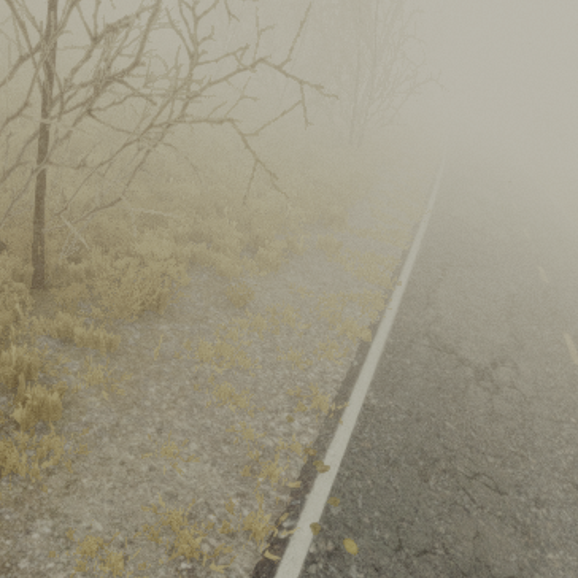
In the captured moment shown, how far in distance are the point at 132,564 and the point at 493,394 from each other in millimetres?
5656

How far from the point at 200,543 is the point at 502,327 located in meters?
7.79

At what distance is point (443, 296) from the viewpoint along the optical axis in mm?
10392

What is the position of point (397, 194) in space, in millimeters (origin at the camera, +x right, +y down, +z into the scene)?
(3746, -3110, 18129)

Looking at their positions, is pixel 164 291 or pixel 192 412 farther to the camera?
pixel 164 291

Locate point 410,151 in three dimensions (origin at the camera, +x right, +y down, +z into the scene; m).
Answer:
(6.64, -7.25, 29.12)

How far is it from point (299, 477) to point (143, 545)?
1.67 metres

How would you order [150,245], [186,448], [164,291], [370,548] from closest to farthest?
1. [370,548]
2. [186,448]
3. [164,291]
4. [150,245]

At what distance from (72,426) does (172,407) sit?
1.01m

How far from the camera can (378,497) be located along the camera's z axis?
4768 mm

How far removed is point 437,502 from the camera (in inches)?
194

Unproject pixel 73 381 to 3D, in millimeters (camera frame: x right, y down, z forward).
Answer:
(-2180, 964, 5078)

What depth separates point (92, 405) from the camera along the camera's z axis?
487 cm

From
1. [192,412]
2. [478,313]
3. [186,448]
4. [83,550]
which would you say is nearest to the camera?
[83,550]

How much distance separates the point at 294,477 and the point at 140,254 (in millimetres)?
4373

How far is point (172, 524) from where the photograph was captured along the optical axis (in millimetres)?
3914

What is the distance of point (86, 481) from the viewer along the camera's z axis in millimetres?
4085

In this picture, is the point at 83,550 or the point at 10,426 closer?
the point at 83,550

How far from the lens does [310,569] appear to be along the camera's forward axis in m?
3.84

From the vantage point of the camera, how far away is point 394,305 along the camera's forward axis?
9.22 meters

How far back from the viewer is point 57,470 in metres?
4.09

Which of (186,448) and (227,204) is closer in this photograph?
(186,448)

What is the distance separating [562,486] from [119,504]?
510 cm
